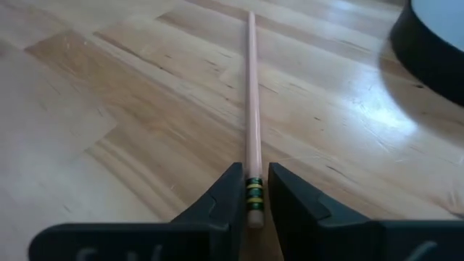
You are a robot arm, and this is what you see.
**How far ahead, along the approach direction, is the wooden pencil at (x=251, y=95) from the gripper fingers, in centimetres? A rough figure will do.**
5 centimetres

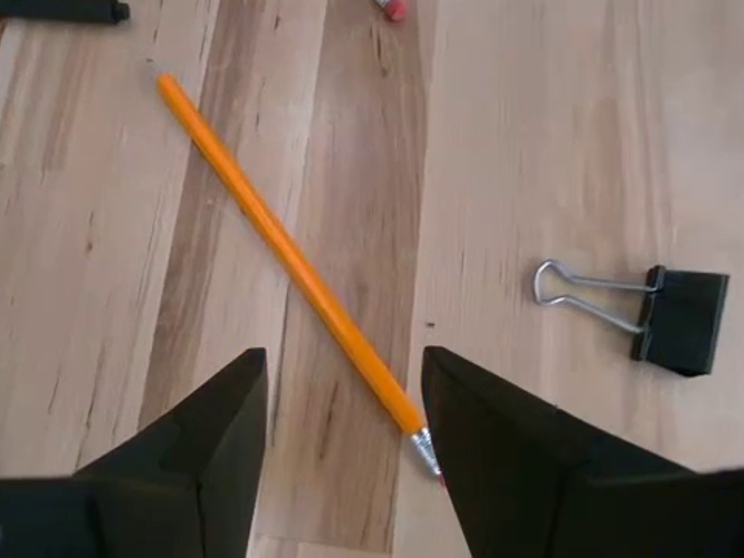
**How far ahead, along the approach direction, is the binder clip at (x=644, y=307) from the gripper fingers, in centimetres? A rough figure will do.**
6 centimetres

